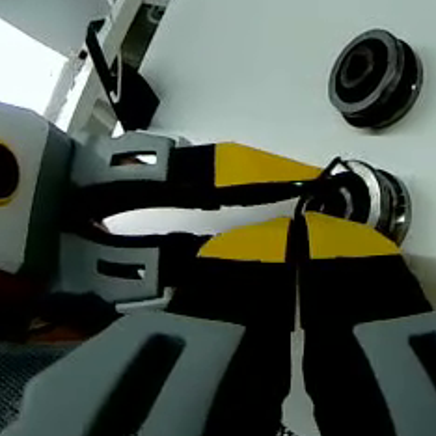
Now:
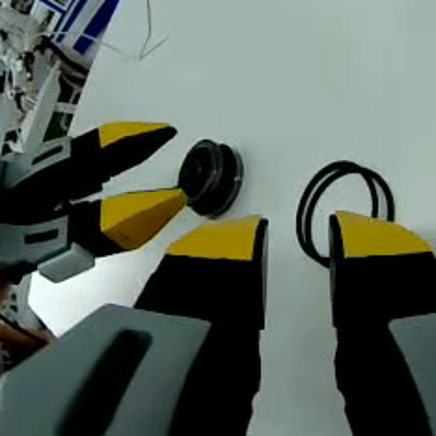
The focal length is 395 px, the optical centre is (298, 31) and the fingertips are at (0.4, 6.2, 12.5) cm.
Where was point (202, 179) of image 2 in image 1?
[373, 81]
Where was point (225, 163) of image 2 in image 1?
[406, 63]
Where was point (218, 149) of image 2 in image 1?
[398, 44]
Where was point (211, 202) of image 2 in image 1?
[381, 111]
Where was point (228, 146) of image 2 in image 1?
[406, 43]
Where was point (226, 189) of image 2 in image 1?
[402, 97]
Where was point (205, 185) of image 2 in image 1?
[379, 87]
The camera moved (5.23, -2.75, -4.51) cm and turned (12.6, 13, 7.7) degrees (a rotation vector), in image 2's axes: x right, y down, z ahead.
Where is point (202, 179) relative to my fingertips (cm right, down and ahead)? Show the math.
In image 1: (373, 81)
Lens distortion: too large to triangulate
Depth by eye ≈ 20.1 cm
Right of the camera ≈ -5.3 cm
Down from the camera ≈ 8.1 cm
From the fingertips = (right, down, depth) − fingertips = (-5.3, 8.1, 20.1) − (0.4, 6.2, 12.5) = (-5.7, 1.9, 7.6) cm
Would closing now pinch that exact spot? no
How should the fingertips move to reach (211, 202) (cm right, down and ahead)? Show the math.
In image 1: (381, 111)
Lens distortion: too large to triangulate
Depth by eye ≈ 20.0 cm
Right of the camera ≈ -4.8 cm
Down from the camera ≈ 9.5 cm
From the fingertips = (right, down, depth) − fingertips = (-4.8, 9.5, 20.0) − (0.4, 6.2, 12.5) = (-5.2, 3.3, 7.5) cm
Would closing now pinch that exact spot? no
